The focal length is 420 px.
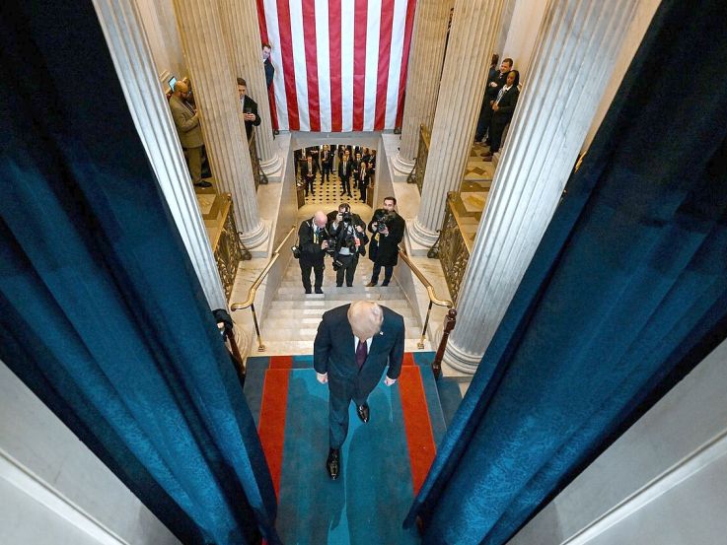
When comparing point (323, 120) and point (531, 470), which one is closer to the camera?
point (531, 470)

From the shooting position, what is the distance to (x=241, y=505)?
228 centimetres

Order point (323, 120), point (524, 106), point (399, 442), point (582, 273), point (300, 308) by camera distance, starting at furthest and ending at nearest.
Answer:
1. point (323, 120)
2. point (300, 308)
3. point (399, 442)
4. point (524, 106)
5. point (582, 273)

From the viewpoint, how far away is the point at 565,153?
2669mm

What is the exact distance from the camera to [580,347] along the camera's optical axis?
1.25m

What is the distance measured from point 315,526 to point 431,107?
6509mm

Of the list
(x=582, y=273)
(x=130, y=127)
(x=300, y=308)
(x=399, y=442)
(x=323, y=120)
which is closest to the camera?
(x=130, y=127)

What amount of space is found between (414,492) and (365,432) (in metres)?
0.58

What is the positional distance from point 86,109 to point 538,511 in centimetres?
229

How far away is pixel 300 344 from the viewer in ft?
16.1

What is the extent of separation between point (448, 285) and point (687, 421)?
176 inches

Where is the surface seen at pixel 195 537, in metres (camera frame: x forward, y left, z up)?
(2.34, 0.96, -1.51)

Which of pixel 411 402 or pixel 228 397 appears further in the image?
pixel 411 402

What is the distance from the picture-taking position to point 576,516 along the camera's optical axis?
1609 mm

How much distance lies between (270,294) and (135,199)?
5.09m

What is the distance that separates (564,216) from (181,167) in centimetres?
294

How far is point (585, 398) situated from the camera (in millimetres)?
1358

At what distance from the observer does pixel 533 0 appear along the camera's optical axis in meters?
7.27

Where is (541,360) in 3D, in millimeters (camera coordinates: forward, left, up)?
(1370, -564, -281)

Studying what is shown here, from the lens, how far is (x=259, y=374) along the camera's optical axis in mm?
3952

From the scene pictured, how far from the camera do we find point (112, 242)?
1.05 metres

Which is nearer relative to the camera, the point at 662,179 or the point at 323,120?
the point at 662,179

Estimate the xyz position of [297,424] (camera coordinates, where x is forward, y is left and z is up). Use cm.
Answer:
(350, 56, -128)
